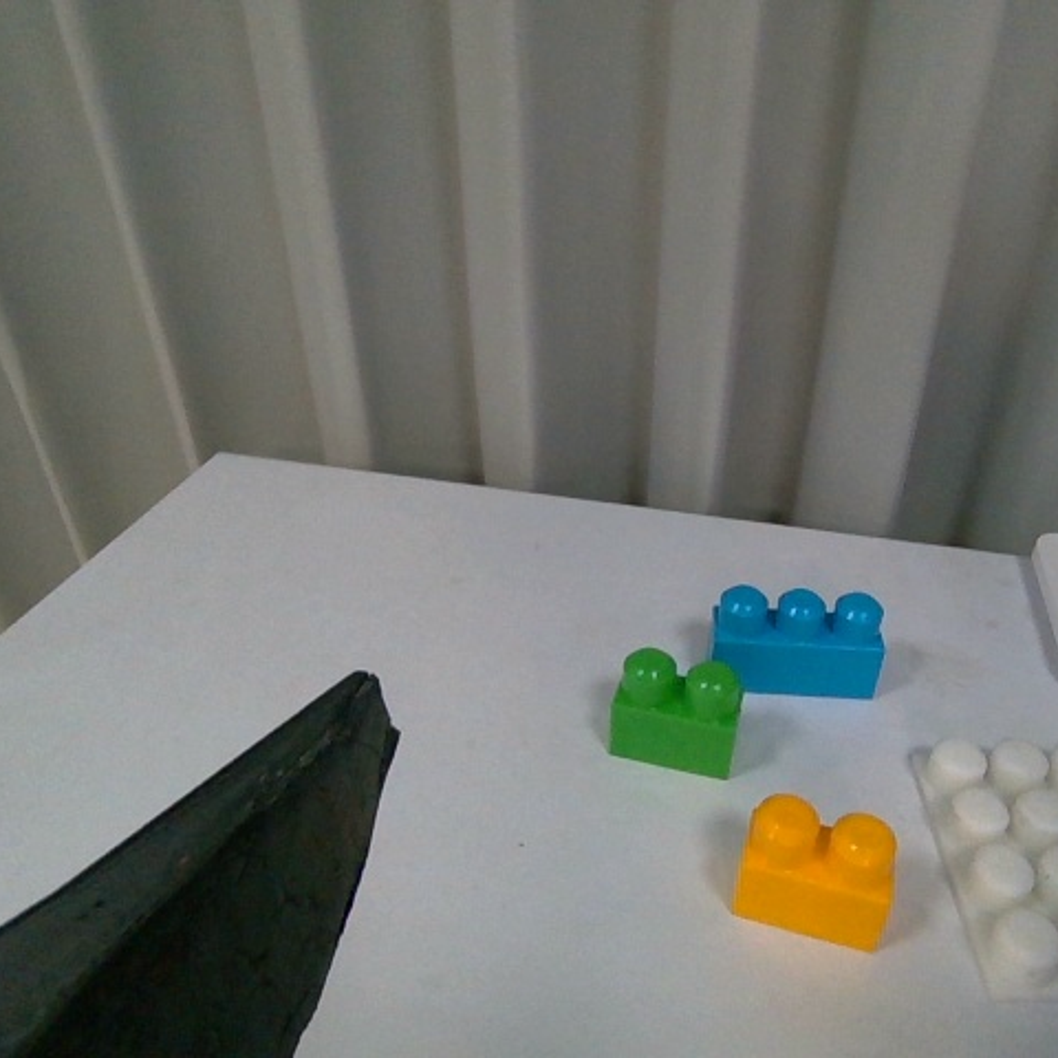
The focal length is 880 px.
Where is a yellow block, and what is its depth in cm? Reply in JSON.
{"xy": [816, 871], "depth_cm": 36.3}
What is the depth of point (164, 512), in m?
0.64
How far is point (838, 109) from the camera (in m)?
0.57
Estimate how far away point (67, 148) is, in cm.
63.6
